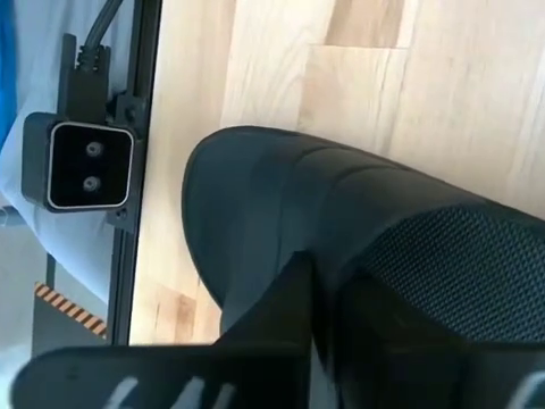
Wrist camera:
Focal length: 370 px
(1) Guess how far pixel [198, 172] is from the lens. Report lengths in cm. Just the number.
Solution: 18
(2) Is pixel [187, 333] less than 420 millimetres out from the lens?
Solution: yep
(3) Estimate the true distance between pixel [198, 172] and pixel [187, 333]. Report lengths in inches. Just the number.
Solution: 4
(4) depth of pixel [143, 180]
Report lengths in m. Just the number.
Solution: 0.22
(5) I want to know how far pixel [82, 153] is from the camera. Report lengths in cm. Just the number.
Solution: 19
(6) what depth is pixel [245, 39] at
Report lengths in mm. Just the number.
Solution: 179
